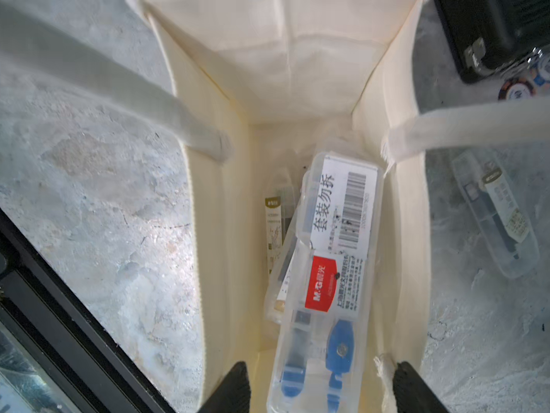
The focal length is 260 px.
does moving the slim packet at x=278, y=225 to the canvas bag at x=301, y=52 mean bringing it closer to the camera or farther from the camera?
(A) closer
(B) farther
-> (A) closer
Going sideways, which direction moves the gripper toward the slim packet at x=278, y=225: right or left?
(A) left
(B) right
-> (A) left
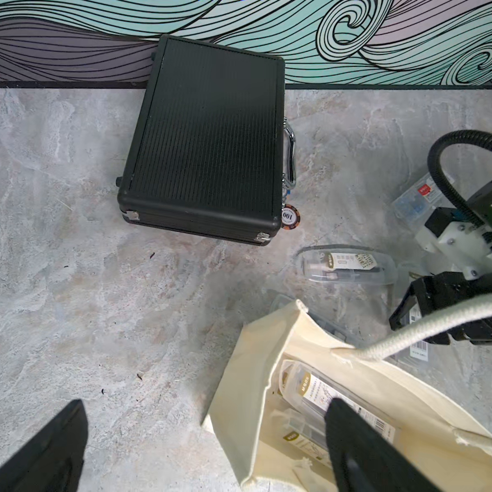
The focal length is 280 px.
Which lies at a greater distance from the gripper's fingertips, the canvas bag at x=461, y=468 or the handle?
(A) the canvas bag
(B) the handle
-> (B) the handle
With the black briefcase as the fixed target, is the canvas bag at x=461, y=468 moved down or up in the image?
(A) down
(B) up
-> (B) up
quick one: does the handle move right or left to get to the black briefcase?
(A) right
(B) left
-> (B) left
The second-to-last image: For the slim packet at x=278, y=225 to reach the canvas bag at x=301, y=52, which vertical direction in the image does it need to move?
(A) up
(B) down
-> (A) up
